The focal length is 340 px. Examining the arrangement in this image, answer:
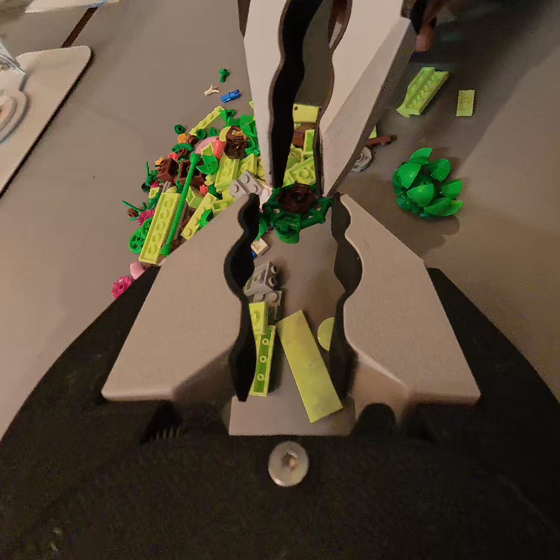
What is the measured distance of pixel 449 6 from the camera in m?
0.203

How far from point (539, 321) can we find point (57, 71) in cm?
48.9

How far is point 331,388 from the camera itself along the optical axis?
0.162 m

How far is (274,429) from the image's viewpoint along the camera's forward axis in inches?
6.68

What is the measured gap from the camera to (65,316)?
241 millimetres

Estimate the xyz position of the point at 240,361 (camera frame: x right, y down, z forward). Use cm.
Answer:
(-0.8, 1.6, 7.5)

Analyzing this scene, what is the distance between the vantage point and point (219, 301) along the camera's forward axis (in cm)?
8.5

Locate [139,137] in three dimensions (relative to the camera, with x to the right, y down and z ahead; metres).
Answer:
(-0.117, -0.121, 0.278)

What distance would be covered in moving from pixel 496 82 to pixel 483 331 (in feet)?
0.584

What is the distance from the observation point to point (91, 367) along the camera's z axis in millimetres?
73

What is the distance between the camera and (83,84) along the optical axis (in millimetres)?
341

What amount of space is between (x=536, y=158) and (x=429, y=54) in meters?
0.100

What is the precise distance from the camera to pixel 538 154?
0.158 m

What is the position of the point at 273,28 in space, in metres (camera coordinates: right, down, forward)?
(-0.002, -0.100, 0.122)

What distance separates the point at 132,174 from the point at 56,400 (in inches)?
9.29

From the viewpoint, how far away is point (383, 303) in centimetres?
8.3

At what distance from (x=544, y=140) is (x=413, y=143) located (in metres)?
0.063
